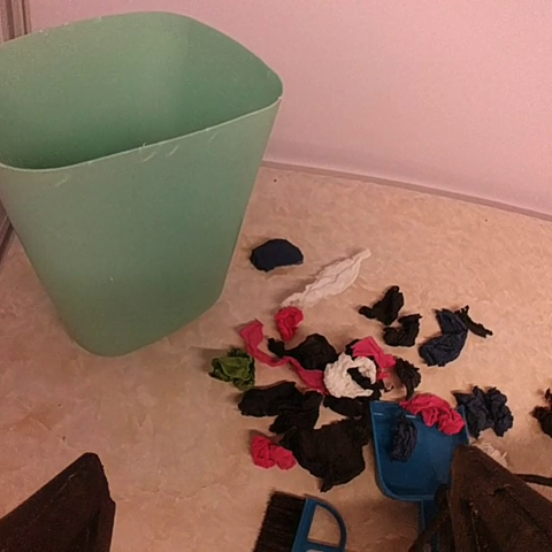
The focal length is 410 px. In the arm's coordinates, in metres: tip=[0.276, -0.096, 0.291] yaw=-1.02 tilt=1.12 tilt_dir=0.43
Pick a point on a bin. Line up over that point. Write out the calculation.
Bin: at (121, 127)
Spot straight below the gripper: (208, 522)
Offset right in the picture ≈ -0.129 m
Offset up in the picture ≈ 0.340 m
Picture right, in the arm's axes = (cos(yaw), sin(yaw)) = (cos(-1.02), sin(-1.02)) = (0.523, -0.852)
Picture up, in the arm's axes = (-sin(yaw), cos(yaw)) = (0.852, 0.523)
Move = offset right * picture right + offset up * picture up = -0.129 * (0.523, -0.852) + 0.340 * (0.852, 0.523) = (0.222, 0.288) m
Target = tip + move = (0.276, -0.096) + (0.222, 0.288) = (0.498, 0.192) m
Distance to move = sqrt(0.222^2 + 0.288^2) = 0.364 m
Lined up already (within 0.02 m)? 0.364 >= 0.02, so no
